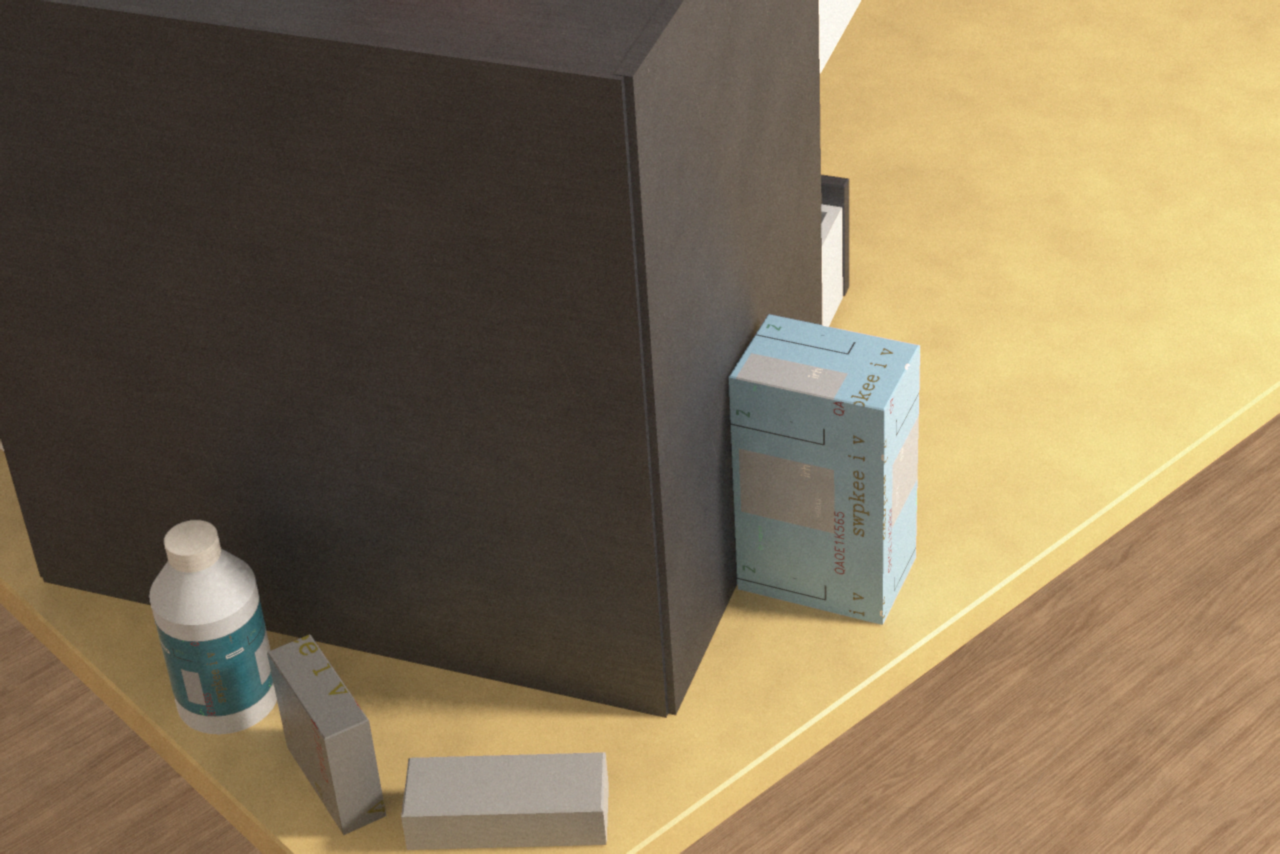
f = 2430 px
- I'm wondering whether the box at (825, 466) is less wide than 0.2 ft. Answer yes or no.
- No.
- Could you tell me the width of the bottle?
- 0.2 ft
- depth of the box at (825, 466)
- The box at (825, 466) sits about 4.6 ft away.
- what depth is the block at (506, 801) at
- It's about 4.4 ft away.
